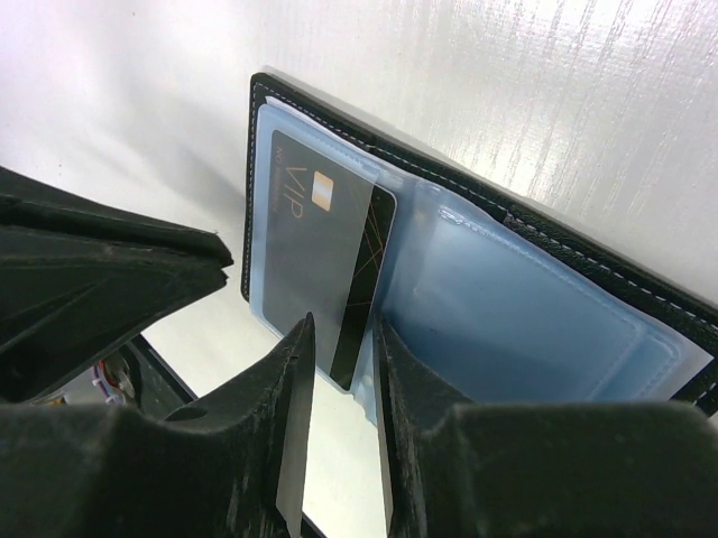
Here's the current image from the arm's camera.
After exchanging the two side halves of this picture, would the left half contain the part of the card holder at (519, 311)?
yes
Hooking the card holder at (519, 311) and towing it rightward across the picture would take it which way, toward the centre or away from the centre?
away from the centre
